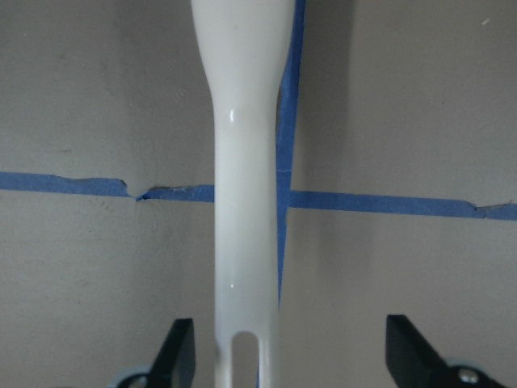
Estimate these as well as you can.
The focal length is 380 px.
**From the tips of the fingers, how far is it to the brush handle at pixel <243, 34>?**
0.12m

